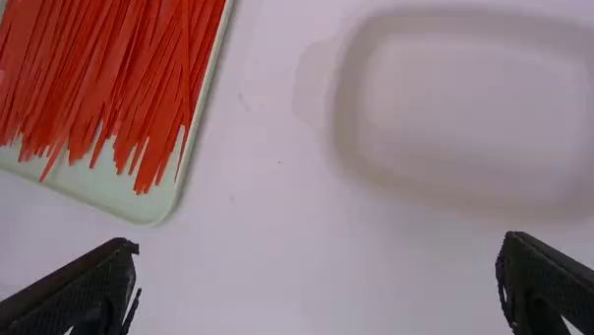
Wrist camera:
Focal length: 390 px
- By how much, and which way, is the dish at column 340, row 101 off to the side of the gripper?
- 1.7 centimeters to the right
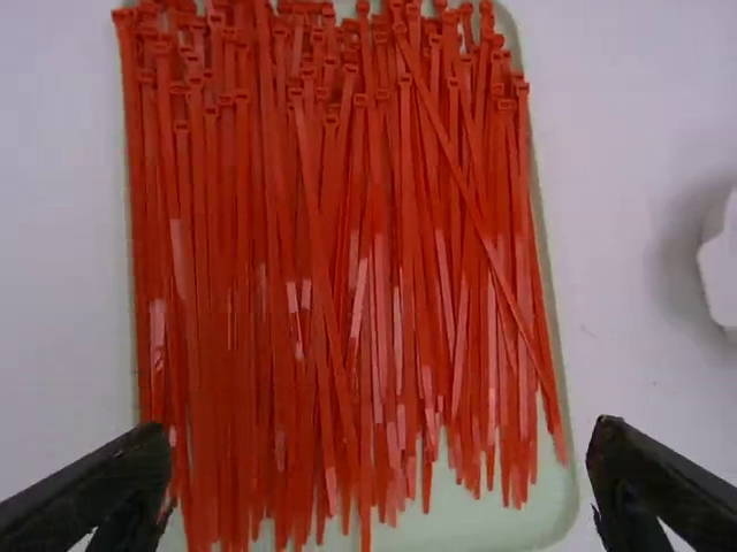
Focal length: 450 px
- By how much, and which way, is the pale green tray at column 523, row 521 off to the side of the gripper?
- 9.3 centimeters to the right
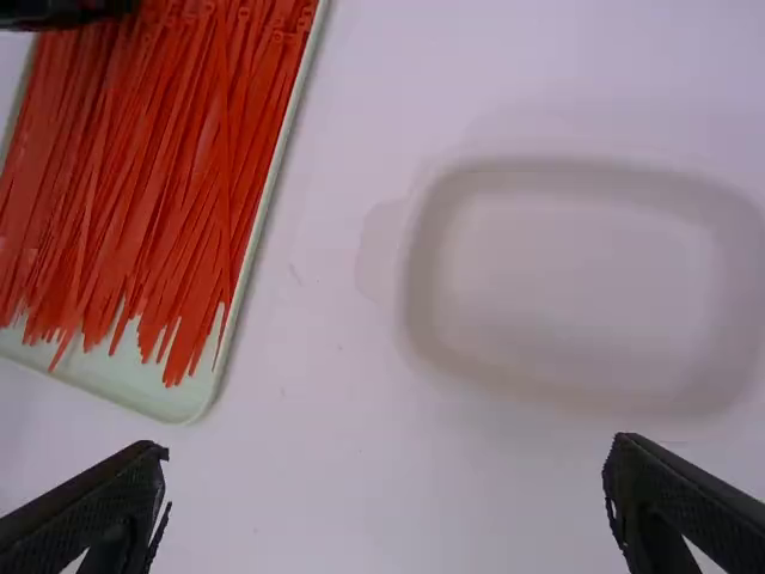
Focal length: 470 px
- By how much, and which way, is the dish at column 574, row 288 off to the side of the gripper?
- 11.2 centimeters to the right
